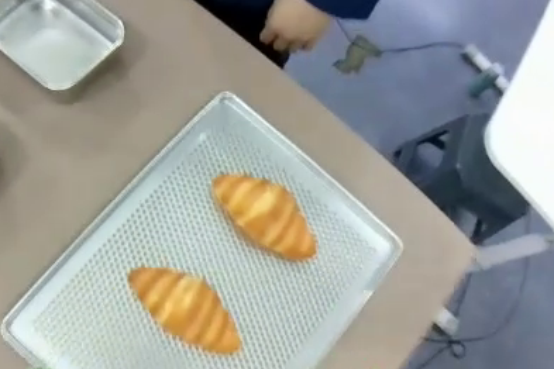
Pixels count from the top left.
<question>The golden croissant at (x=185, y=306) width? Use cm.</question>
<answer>6.6</answer>
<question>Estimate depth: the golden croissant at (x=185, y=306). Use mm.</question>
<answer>538</answer>
